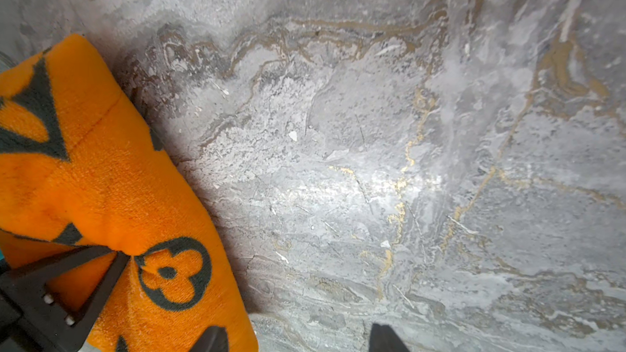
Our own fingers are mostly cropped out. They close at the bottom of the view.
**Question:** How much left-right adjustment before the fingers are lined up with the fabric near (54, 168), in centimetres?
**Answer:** 13.9 centimetres to the left

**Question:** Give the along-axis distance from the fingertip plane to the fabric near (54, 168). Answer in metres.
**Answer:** 0.085 metres

